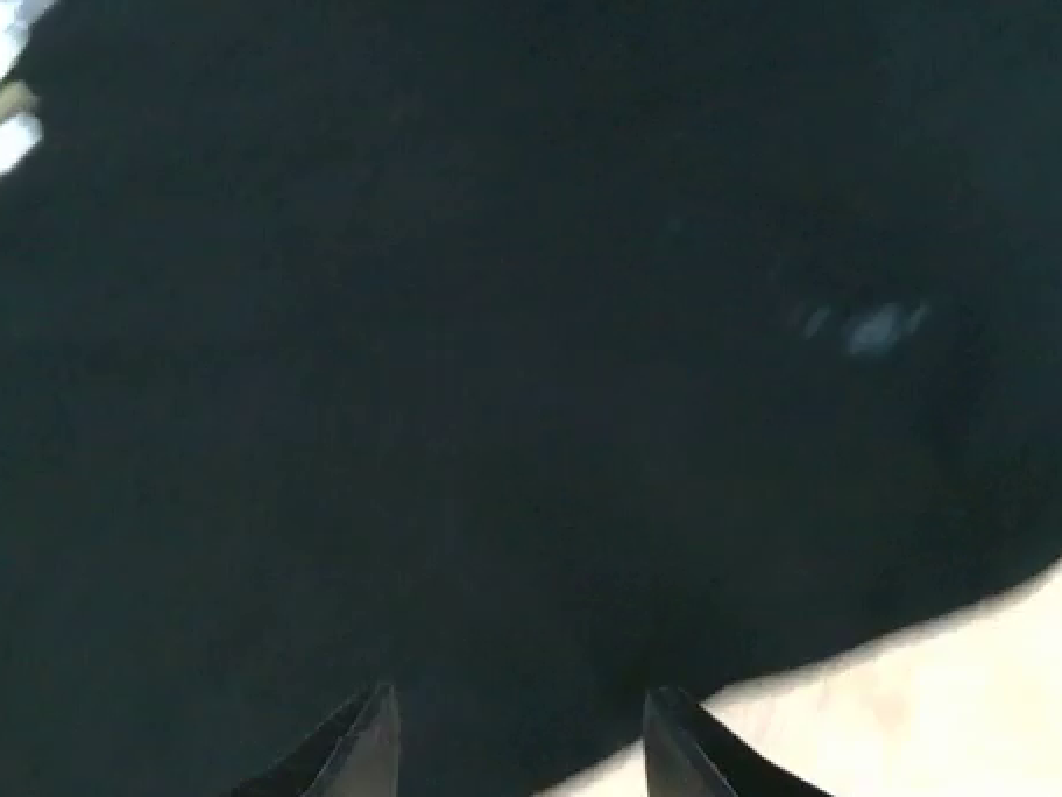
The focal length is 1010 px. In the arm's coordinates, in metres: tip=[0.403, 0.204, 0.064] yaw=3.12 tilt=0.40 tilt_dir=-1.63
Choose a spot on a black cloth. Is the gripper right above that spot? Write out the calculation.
Black cloth: pixel (357, 390)
Spot straight below the gripper: (517, 554)
Error right in the picture ≈ -0.030 m
Error up in the picture ≈ 0.033 m
Picture right, in the arm's axes = (cos(yaw), sin(yaw)) = (cos(3.12), sin(3.12)) = (-1.000, 0.022)
Picture up, in the arm's axes = (-sin(yaw), cos(yaw)) = (-0.022, -1.000)
Move = error right · picture right + error up · picture up = -0.030 · (-1.000, 0.022) + 0.033 · (-0.022, -1.000) = (0.029, -0.034) m
New position = tip + move = (0.403, 0.204) + (0.029, -0.034) = (0.432, 0.170) m
Length of the move = √(0.029² + (-0.034)²) = 0.045 m
Lined up (within 0.02 m)? 0.045 ≥ 0.02, so no
